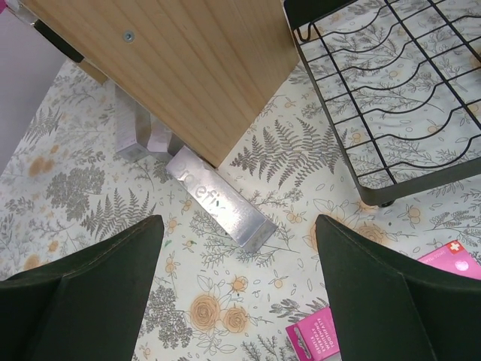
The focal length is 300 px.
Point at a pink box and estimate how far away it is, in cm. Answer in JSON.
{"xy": [452, 259], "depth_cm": 24.4}
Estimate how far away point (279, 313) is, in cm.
31.6
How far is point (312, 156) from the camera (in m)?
0.366
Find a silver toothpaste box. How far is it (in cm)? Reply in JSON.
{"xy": [244, 223], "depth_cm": 32.9}
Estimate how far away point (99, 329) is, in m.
0.084
